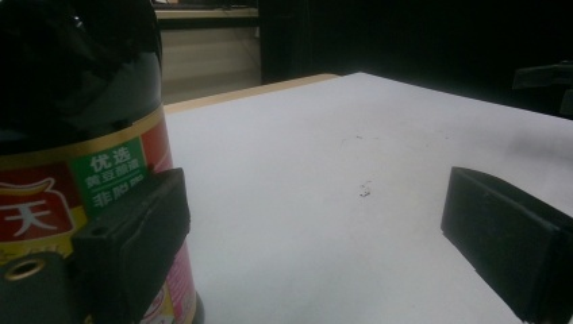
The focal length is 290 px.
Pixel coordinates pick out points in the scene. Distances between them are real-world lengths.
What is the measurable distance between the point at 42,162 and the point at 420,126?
1.497ft

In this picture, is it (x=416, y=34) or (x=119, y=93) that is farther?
(x=416, y=34)

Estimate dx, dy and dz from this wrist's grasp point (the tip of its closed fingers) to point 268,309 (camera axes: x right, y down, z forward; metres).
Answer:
(-0.021, 0.082, 0.063)

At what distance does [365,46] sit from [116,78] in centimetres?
99.7

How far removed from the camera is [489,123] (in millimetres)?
463

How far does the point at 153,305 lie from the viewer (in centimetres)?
10.2

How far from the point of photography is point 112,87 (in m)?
0.071

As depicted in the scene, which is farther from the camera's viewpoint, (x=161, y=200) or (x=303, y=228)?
(x=303, y=228)

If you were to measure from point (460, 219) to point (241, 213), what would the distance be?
0.191 metres

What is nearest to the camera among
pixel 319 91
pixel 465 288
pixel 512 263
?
pixel 512 263

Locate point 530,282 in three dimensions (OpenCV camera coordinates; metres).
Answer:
(0.052, 0.026, 0.062)

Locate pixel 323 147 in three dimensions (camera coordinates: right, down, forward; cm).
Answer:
(4.6, -1.8, 36.4)

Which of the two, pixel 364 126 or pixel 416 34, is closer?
pixel 364 126

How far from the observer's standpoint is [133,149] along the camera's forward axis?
80 millimetres

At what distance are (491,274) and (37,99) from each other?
112mm

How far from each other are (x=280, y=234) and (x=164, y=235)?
16.5cm

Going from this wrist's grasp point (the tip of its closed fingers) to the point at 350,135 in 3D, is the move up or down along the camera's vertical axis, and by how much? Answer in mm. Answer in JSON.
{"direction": "up", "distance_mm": 44}

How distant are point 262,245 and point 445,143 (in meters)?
0.298

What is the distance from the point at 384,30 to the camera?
2.874ft

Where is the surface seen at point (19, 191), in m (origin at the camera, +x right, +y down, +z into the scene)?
(-0.060, 0.006, 0.065)

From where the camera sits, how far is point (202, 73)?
157.3 cm

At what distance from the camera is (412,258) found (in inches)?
8.49

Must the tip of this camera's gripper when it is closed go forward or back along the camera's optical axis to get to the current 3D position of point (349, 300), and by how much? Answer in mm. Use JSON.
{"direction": "forward", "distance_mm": 71}

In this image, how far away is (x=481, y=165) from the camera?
344 mm

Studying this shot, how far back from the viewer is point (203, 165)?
315mm

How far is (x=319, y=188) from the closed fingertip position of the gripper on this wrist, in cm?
17.7

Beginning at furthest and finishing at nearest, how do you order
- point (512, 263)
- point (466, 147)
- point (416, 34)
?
1. point (416, 34)
2. point (466, 147)
3. point (512, 263)
